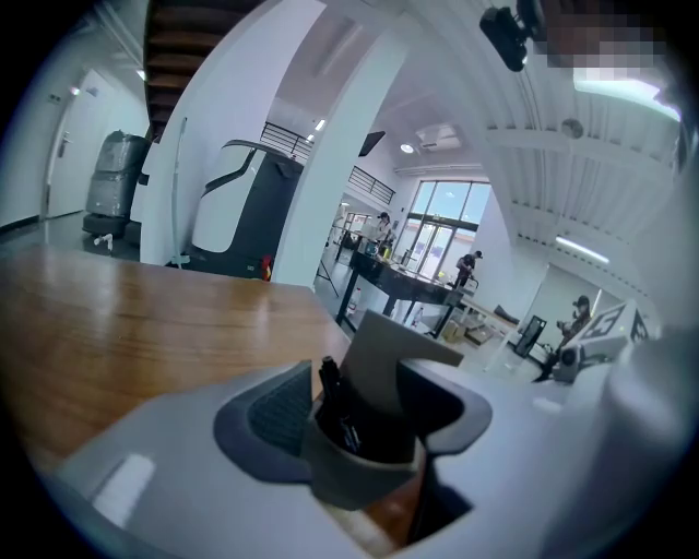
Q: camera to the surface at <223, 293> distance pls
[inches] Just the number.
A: 13
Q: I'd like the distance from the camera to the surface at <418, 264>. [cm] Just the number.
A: 632
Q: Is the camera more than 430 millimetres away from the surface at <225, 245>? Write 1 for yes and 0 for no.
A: 1
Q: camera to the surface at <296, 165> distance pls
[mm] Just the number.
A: 971
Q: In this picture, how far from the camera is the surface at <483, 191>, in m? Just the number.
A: 4.42
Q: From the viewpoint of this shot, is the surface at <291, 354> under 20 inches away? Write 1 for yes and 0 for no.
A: 1
